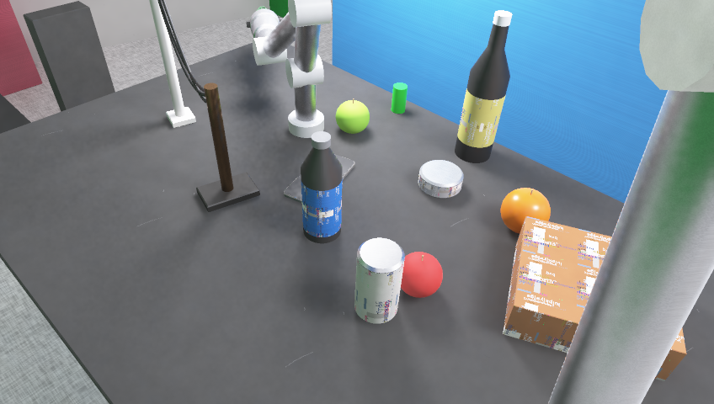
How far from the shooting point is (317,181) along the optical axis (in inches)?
31.36

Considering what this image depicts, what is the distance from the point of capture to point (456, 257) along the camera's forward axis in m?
0.874

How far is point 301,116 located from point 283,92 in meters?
0.201

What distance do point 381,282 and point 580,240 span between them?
1.134 feet

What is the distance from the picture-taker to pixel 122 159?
1044 millimetres

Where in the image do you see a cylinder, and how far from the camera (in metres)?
(399, 98), 1.187 metres

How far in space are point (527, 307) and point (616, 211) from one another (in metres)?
0.391

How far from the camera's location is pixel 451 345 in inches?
29.22

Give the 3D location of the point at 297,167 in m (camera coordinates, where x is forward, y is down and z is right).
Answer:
(1.044, -0.069, -0.120)

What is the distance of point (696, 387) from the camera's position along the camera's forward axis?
706 millimetres

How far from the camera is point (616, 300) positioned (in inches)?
12.84

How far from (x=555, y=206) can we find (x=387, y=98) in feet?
1.611

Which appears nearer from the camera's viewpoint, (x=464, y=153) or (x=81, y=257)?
(x=81, y=257)

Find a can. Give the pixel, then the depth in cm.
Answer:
[440,178], 97.8 cm

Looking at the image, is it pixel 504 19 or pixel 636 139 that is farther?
pixel 636 139

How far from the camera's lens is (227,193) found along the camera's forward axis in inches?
37.58

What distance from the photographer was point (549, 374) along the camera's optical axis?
0.713 m

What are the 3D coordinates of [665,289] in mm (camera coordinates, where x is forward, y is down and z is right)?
(304, 52, 182)

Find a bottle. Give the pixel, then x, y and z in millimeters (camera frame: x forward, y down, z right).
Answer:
(485, 96), at (976, -200, 243)

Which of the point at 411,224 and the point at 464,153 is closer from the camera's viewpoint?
the point at 411,224
